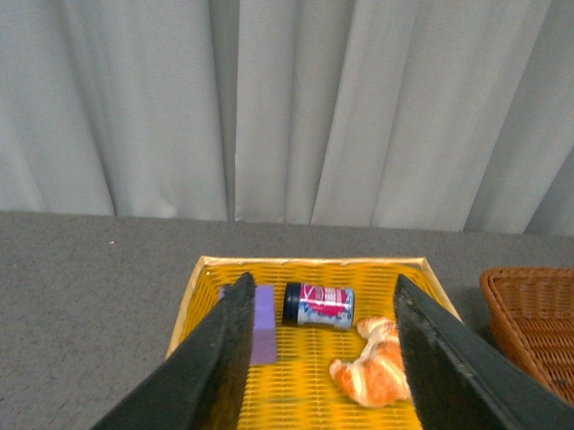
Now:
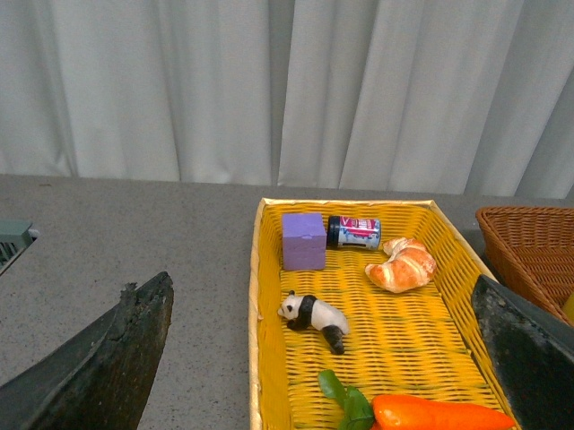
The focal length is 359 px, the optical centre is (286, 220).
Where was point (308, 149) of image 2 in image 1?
[270, 179]
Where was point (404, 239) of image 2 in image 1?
[384, 323]
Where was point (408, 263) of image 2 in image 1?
[387, 369]
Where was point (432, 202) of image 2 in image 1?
[424, 260]
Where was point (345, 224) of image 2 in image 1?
[307, 297]
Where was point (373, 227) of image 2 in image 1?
[344, 301]
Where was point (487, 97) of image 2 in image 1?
[498, 118]
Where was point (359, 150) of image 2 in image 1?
[334, 182]
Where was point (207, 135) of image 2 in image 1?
[143, 161]
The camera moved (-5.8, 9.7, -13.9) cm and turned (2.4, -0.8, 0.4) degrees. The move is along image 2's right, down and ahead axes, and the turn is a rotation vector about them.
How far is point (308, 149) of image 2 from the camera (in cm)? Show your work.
In image 1: (270, 179)
Lens distortion: small
Without the rotation = (270, 179) rotated by (-2.4, 0.8, -0.4) degrees = (275, 194)
Disparity in y = 194 - 149 = 45 px
Pixels from centre = 194 - 220 = -26 px
Depth = (focal length * move down - pixels from centre * move ahead) / disparity = (359 * 9.7 - (-26) * (-13.9)) / 45 = (3482.3 - 361.4) / 45 = 3120.9 / 45 = 69.4 cm
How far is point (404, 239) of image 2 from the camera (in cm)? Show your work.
In image 1: (384, 323)
Lens distortion: small
Without the rotation = (384, 323) rotated by (-2.4, 0.8, -0.4) degrees = (392, 339)
Disparity in y = 339 - 239 = 100 px
Pixels from centre = 339 - 220 = 119 px
Depth = (focal length * move down - pixels from centre * move ahead) / disparity = (359 * 9.7 - 119 * (-13.9)) / 100 = (3482.3 - (-1654.1)) / 100 = 5136.4 / 100 = 51.4 cm
